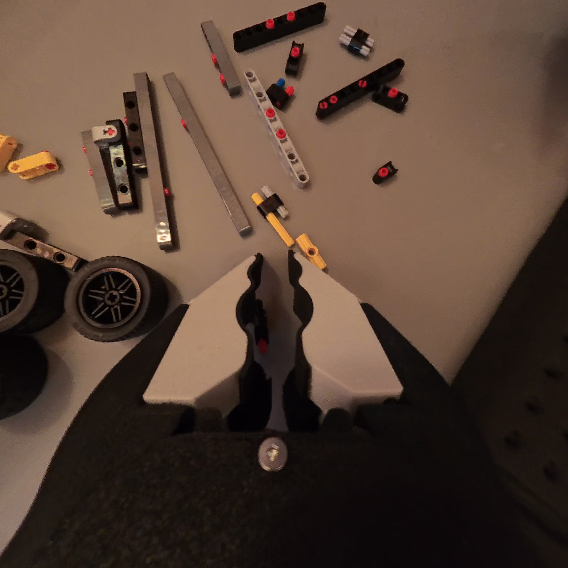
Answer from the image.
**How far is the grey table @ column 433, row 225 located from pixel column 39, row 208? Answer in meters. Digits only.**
0.247

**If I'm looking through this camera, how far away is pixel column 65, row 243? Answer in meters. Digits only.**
0.147

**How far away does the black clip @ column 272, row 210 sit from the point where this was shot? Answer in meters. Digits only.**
0.155

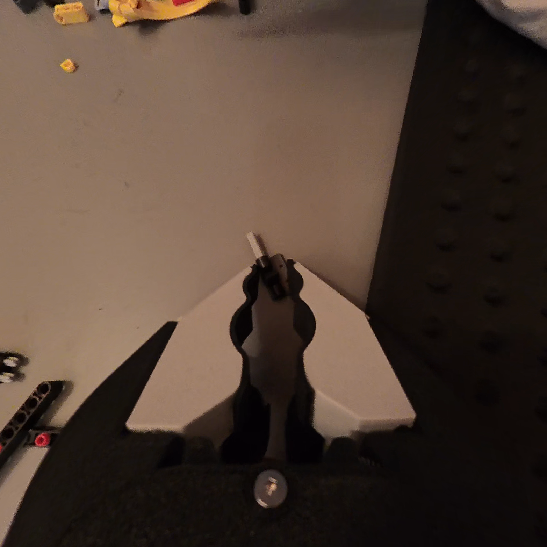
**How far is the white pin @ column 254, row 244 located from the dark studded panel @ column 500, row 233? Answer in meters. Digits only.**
0.121

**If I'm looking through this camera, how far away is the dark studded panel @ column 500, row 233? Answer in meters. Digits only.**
0.134

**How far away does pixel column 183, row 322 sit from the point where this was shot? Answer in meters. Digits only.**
0.094

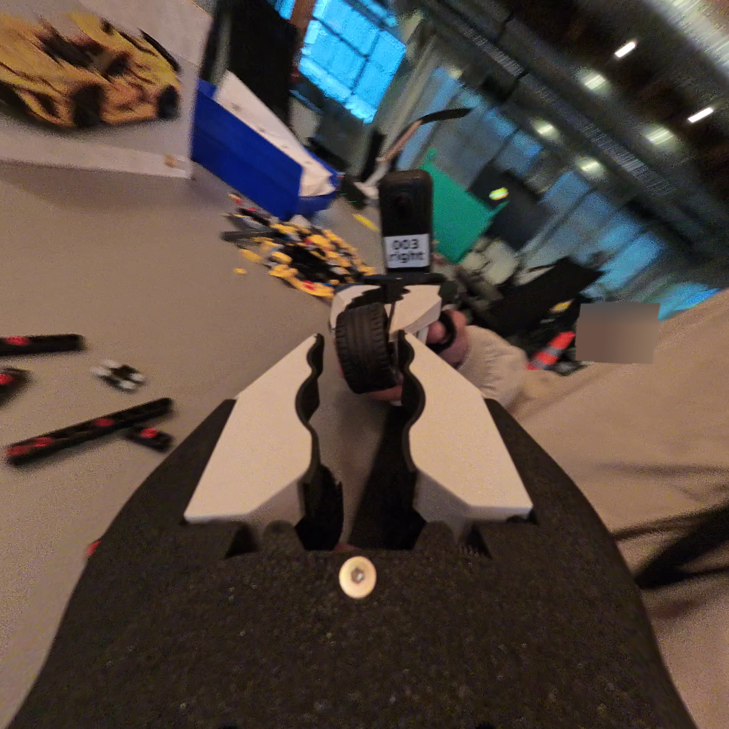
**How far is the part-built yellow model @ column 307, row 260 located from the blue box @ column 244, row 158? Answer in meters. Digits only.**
0.248

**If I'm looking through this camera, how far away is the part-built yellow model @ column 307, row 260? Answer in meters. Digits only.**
0.444

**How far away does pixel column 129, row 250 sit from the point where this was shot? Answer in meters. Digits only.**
0.286

